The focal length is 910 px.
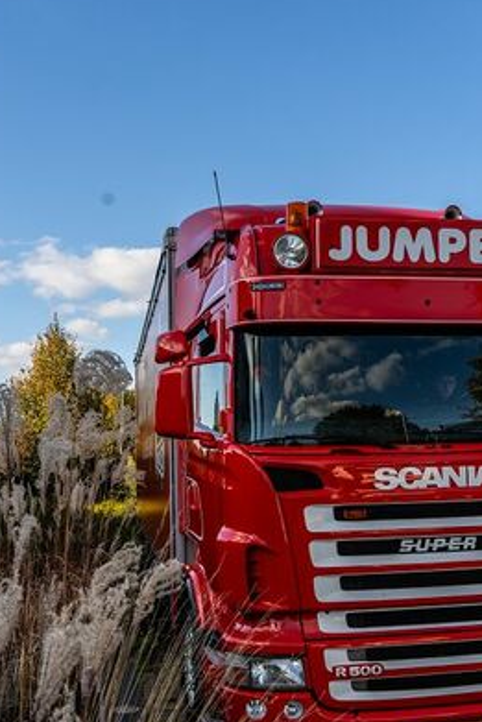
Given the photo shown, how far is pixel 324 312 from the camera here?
4919mm

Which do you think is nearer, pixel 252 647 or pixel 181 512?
pixel 252 647

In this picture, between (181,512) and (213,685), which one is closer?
(213,685)

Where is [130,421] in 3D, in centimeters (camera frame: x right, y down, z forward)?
(-79, 44, 648)

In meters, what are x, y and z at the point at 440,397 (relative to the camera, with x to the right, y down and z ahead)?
(1.10, 0.21, 5.02)

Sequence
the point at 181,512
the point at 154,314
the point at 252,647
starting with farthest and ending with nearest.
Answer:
the point at 154,314 > the point at 181,512 > the point at 252,647

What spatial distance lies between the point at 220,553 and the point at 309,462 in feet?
2.24

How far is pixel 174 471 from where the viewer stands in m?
6.74

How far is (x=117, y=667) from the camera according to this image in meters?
3.33

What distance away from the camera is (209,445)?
5.18m

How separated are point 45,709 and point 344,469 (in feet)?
9.24

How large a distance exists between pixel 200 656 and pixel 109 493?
1939 mm

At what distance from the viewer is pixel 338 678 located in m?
4.52

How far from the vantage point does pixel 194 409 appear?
5.83 metres

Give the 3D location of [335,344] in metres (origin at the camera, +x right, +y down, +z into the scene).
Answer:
(0.51, -0.09, 4.97)

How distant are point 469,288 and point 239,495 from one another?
176 centimetres

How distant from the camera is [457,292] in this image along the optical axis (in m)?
5.12

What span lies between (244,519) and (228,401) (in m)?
0.68

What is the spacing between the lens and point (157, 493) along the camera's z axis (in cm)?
795

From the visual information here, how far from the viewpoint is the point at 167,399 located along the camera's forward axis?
17.3 feet

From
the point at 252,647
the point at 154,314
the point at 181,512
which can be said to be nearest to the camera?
the point at 252,647

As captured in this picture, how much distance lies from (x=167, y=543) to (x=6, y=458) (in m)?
2.07

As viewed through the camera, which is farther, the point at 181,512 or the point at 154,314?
the point at 154,314
